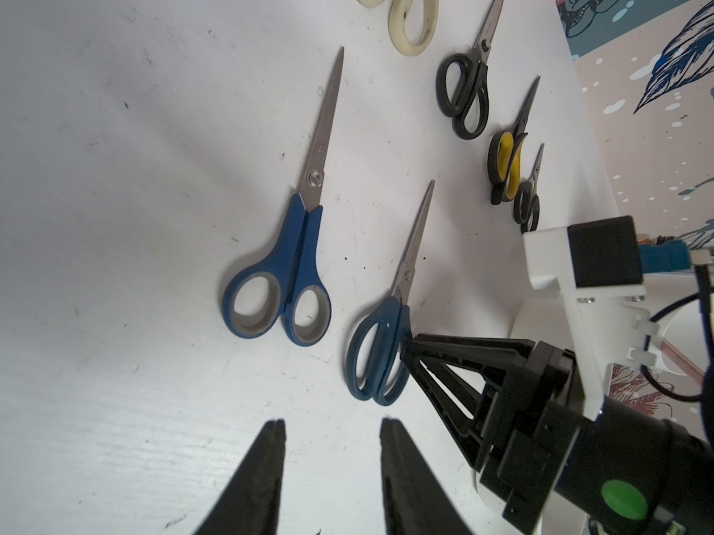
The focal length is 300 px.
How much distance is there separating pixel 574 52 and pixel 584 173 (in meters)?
0.172

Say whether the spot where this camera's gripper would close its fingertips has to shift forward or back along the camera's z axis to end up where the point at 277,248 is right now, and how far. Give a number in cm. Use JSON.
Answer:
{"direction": "forward", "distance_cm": 6.7}

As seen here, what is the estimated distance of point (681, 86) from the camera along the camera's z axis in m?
0.492

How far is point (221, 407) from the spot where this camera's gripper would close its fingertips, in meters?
0.089

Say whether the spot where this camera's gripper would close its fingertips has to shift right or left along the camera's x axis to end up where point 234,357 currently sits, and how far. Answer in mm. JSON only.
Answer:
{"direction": "left", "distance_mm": 59}

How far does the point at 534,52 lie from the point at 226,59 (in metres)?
0.383

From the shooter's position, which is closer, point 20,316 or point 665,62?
point 20,316

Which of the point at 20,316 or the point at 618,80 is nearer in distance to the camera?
the point at 20,316

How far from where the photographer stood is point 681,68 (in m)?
0.472

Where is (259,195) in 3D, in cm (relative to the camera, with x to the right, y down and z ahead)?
(-5.4, -3.7, 16.0)

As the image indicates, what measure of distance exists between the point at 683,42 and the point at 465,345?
1.854ft

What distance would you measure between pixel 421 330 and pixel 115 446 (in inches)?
8.28

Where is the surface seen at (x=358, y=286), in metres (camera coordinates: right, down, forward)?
(0.000, 0.012, 0.211)

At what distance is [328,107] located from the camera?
0.602 feet

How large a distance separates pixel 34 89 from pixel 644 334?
27.3 cm

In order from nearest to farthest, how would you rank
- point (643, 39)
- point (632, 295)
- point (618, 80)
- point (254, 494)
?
point (254, 494) → point (632, 295) → point (643, 39) → point (618, 80)

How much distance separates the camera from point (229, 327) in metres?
0.147

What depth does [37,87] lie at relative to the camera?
101mm

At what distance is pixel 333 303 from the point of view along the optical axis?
7.78 inches

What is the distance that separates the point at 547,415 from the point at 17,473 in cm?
22.2

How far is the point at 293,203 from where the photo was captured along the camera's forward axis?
0.553 ft

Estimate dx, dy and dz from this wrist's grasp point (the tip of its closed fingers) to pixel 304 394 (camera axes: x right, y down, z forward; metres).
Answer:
(-0.027, 0.025, 0.091)

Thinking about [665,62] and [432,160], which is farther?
[665,62]

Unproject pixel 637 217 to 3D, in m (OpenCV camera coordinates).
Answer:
(0.634, -0.107, 0.732)

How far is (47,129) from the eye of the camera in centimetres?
10.4

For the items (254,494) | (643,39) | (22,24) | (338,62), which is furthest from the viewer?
(643,39)

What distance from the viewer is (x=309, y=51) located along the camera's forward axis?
174 millimetres
